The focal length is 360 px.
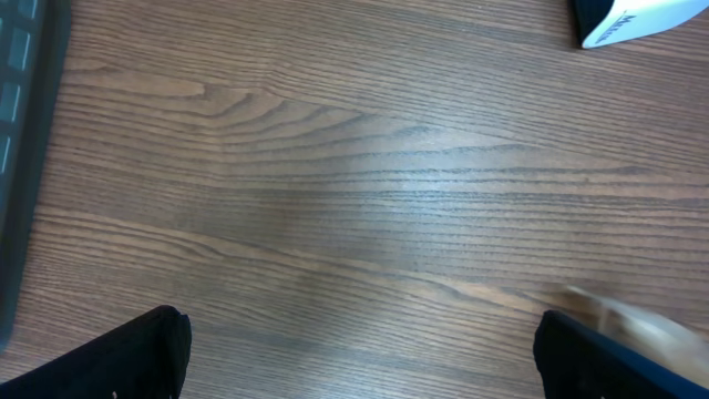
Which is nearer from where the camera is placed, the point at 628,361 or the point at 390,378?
the point at 628,361

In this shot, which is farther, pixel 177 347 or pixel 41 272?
pixel 41 272

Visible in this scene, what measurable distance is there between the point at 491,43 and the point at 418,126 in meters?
0.092

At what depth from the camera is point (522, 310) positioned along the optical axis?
298 mm

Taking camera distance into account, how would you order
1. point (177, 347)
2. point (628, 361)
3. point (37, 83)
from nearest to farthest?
point (628, 361) < point (177, 347) < point (37, 83)

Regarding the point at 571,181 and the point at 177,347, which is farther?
the point at 571,181

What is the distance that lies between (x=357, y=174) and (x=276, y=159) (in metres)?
0.068

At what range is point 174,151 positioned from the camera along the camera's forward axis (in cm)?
29.7

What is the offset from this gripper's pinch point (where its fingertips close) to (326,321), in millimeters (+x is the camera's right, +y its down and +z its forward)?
(-23, 67, 202)

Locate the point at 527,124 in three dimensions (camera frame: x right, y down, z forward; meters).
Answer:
(0.143, -0.063, 0.297)

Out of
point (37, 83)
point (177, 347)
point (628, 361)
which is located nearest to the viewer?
point (628, 361)

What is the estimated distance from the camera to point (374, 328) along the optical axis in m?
0.298

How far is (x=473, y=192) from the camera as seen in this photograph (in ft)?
0.975

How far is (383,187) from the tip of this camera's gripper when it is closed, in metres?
0.208

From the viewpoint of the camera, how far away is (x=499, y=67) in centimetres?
29.6

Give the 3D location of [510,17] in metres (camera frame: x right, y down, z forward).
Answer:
(0.129, -0.152, 0.296)

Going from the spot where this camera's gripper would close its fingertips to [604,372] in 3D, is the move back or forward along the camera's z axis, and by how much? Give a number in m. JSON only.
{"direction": "back", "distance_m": 0.026}

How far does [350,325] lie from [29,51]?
330mm

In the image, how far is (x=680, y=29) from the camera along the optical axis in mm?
296

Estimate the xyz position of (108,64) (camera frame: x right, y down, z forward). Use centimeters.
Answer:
(-20.5, -11.3, 29.6)

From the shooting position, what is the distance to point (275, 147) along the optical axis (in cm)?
29.7

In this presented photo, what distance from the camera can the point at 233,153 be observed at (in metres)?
0.297

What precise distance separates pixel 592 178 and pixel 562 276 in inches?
3.34

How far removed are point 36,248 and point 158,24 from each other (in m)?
0.213

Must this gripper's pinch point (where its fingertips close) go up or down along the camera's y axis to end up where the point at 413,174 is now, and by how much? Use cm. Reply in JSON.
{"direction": "up", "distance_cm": 5.5}

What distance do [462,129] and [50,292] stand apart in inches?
14.52

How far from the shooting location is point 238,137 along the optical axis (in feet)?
0.973
